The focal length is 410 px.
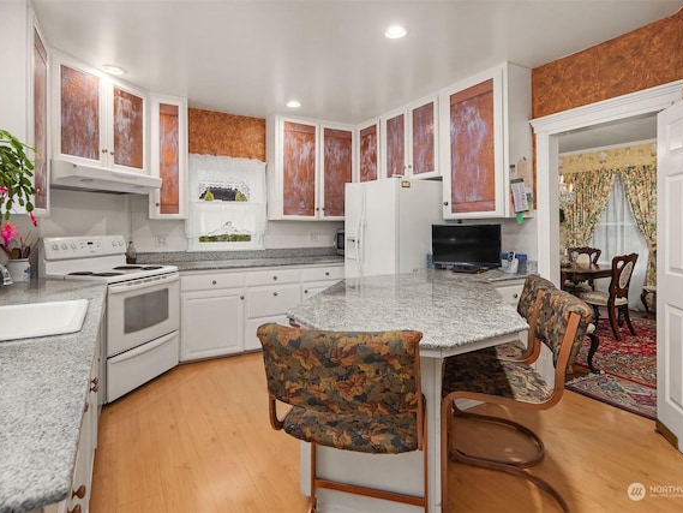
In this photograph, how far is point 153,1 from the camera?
7.22 ft

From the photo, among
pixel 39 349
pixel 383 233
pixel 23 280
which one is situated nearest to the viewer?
pixel 39 349

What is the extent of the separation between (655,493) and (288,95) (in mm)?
3645

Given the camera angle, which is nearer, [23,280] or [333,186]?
[23,280]

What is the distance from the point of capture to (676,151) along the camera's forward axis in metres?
2.19

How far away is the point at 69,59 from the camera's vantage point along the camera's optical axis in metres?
2.78

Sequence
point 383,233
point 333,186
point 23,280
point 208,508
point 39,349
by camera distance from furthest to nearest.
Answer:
point 333,186 → point 383,233 → point 23,280 → point 208,508 → point 39,349

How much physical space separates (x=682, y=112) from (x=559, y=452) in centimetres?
186

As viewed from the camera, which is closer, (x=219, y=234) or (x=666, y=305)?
(x=666, y=305)

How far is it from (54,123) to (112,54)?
622mm

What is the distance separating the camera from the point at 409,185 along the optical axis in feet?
11.8

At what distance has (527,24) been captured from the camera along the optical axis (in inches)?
99.5

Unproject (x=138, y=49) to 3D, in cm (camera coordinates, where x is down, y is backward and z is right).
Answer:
(-141, -275, -139)

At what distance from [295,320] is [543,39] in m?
2.52

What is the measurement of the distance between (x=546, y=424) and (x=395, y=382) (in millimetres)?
1847

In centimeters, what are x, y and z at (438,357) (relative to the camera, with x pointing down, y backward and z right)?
(32, -129, 31)

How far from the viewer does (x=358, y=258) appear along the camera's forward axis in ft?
13.0

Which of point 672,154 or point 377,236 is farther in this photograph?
point 377,236

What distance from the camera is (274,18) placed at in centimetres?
240

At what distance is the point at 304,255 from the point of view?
15.6ft

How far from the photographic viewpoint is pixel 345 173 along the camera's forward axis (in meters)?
4.64

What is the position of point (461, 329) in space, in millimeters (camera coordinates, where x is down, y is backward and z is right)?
(256, -1430, 418)

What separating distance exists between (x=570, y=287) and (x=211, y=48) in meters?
4.76
